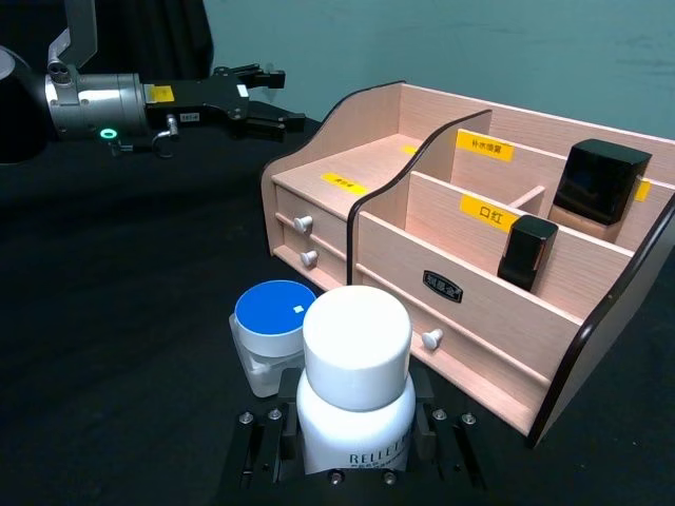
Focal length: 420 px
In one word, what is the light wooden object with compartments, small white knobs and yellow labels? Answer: Organizer
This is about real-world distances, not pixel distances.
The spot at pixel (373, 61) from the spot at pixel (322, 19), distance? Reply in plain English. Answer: The straight-line distance between the spot at pixel (373, 61) and the spot at pixel (322, 19) is 0.130 m.
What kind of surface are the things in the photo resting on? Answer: They are on a surface covered with black cloth.
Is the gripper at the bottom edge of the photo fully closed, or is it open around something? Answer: Open around something
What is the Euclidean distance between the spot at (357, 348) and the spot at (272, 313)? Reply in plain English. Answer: The spot at (357, 348) and the spot at (272, 313) sit about 0.151 m from each other.
